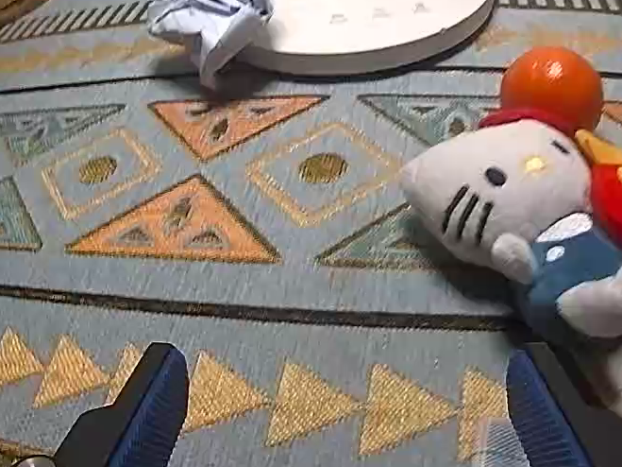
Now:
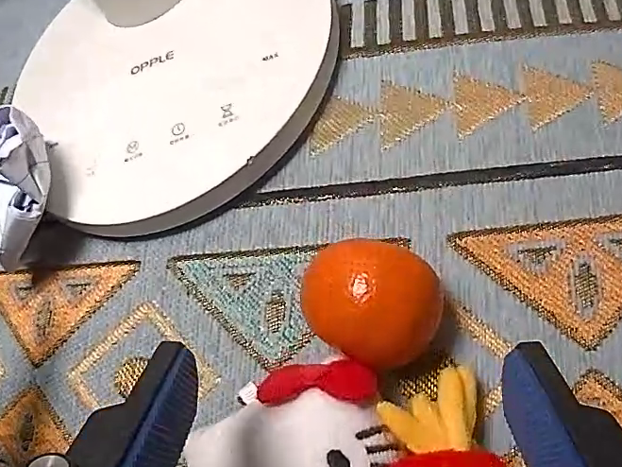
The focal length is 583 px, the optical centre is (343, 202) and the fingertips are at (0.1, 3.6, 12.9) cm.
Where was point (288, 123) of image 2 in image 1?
[469, 18]
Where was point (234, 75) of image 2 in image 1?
out of view
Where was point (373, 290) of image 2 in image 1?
[566, 71]
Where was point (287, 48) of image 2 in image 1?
out of view
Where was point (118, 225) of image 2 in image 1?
[325, 56]
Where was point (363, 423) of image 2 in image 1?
[568, 142]
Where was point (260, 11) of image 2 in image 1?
out of view
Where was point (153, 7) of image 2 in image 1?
out of view
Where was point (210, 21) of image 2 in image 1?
out of view
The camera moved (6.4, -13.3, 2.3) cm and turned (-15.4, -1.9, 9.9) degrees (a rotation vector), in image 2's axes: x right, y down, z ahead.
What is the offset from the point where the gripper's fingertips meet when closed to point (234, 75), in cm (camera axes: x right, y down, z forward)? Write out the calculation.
In image 1: out of view, so can't triangulate
Depth by eye ~ 21.3 cm
Right of the camera ~ -4.1 cm
Down from the camera ~ -4.8 cm
Offset = (right, down, depth) - fingertips = (-4.1, -4.8, 21.3) - (0.1, 3.6, 12.9) = (-4.2, -8.4, 8.4) cm
Between the fingers? no
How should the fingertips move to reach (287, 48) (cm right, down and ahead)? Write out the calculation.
In image 1: out of view, so can't triangulate
Depth by eye ~ 21.2 cm
Right of the camera = (x - centre x) * depth / focal length = (287 - 343) * 21.2 / 583 = -2.0 cm
Down from the camera = (y - centre y) * depth / focal length = (48 - 202) * 21.2 / 583 = -5.6 cm
Offset = (right, down, depth) - fingertips = (-2.0, -5.6, 21.2) - (0.1, 3.6, 12.9) = (-2.1, -9.2, 8.3) cm
Between the fingers? no
